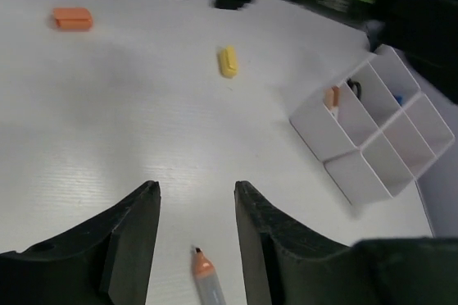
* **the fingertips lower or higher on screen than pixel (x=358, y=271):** higher
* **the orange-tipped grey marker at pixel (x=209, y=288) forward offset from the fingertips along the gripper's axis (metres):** 0.02
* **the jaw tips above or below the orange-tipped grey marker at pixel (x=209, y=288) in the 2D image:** above
